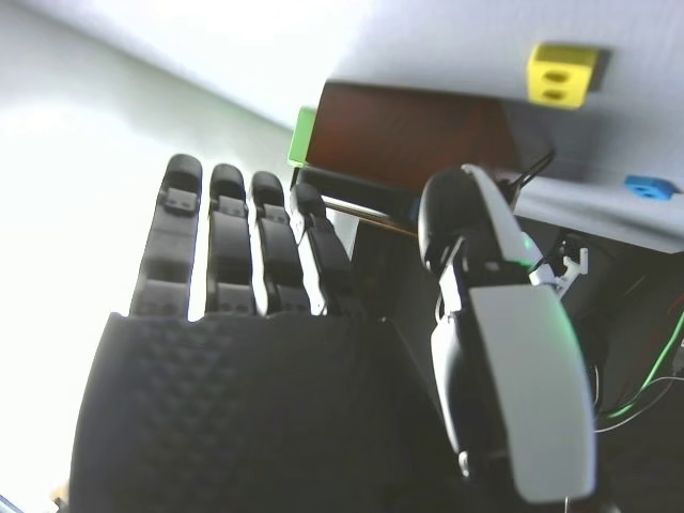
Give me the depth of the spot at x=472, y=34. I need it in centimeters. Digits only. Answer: 14.3
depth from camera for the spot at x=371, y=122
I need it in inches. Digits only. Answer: 9.2
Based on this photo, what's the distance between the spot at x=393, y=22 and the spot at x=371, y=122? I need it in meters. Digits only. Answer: 0.084
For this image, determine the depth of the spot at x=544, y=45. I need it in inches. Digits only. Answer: 5.2
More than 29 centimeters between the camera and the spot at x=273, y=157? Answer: Yep
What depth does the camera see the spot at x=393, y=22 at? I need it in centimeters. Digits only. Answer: 15.2
